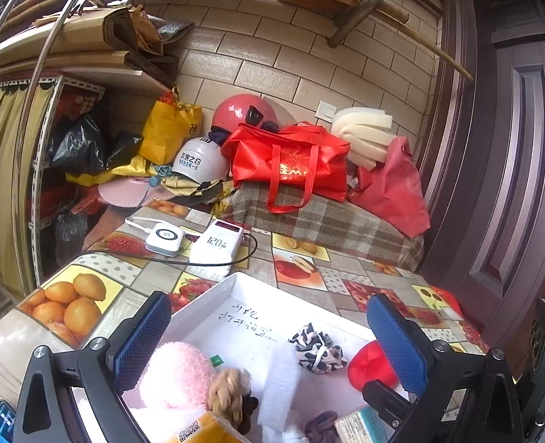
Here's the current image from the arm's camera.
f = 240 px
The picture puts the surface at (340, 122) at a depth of 79.0 cm.
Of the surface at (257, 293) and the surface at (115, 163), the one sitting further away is the surface at (115, 163).
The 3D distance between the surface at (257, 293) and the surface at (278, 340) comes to 7.0 cm.
